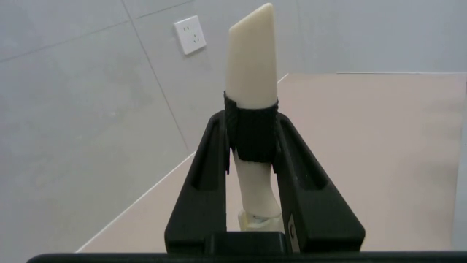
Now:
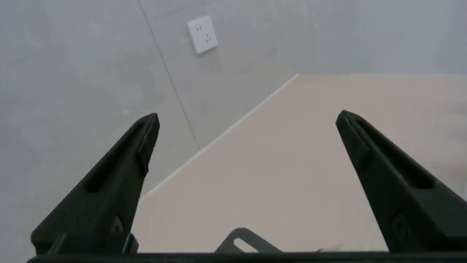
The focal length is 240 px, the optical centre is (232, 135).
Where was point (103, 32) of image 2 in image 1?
[85, 33]
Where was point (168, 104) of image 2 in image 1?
[156, 107]
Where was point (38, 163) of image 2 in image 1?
[16, 172]
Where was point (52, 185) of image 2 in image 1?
[32, 196]
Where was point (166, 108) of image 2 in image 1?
[154, 110]
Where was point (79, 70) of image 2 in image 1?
[59, 73]
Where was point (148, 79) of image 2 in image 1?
[134, 81]
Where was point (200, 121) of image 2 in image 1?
[189, 123]
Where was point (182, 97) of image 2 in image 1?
[170, 99]
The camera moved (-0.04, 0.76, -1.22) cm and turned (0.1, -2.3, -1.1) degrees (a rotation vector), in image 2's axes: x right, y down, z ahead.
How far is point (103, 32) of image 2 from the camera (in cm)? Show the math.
Match in image 1: (85, 33)
Lens distortion: small
With the camera's turn undone = (85, 33) rotated by (-0.1, 2.3, 1.1) degrees = (100, 33)
Parallax in x = 100 - 103 = -3 px, too small to triangulate
Depth by eye ≈ 53.2 cm
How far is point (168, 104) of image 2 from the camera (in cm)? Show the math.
Match in image 1: (156, 107)
Lens distortion: small
With the camera's turn undone = (156, 107) rotated by (-0.1, 2.3, 1.1) degrees = (167, 106)
Parallax in y = 106 - 104 = 2 px, too small to triangulate
Depth by eye ≈ 67.9 cm
